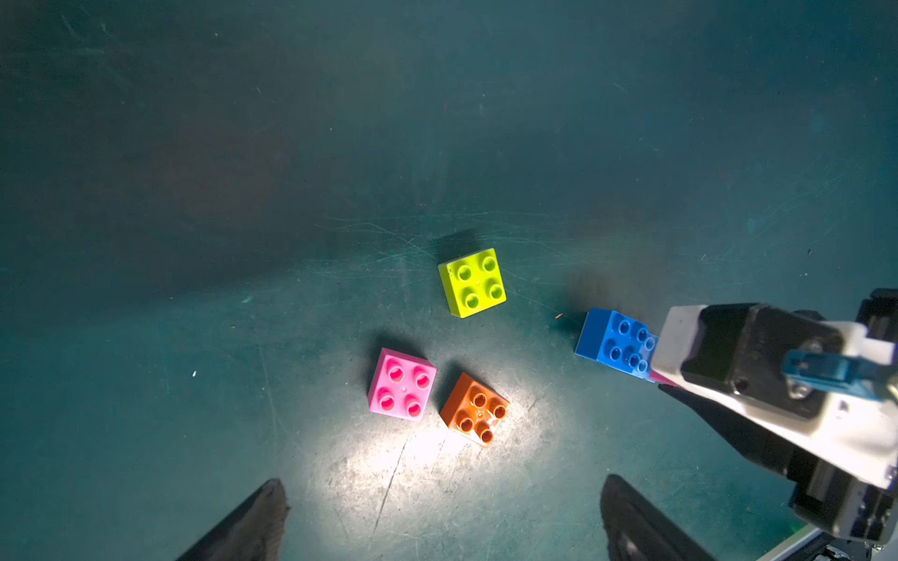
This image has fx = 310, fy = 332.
**Question:** For my lab report, what is the width of the lego near [403, 375]?
**Answer:** Approximately 3.3 centimetres.

**Question:** Judging by the image, how wide do you think the lime-green studded plastic brick near [469, 275] is?
**Answer:** I'd put it at 3.4 centimetres.

**Question:** Quick one: depth of the lego near [403, 375]?
**Answer:** It's about 17.8 centimetres away.

